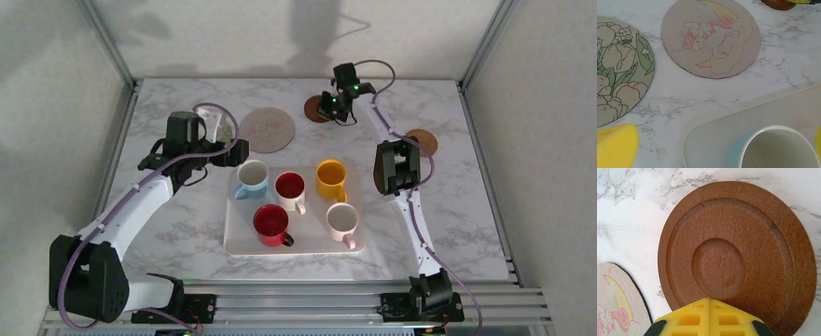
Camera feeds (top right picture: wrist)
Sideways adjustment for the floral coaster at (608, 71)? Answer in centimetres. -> left by 17.3
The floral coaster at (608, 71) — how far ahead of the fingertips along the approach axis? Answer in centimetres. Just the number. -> 15.6
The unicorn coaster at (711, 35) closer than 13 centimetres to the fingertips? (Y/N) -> N
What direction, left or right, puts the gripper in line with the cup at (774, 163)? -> right
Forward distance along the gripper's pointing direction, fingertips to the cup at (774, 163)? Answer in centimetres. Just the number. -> 7.6
